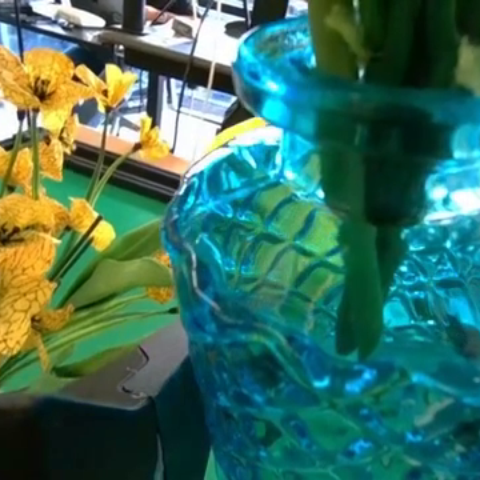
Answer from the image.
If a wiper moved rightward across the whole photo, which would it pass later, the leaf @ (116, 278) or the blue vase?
The blue vase.
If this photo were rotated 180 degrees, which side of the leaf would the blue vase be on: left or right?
Left.
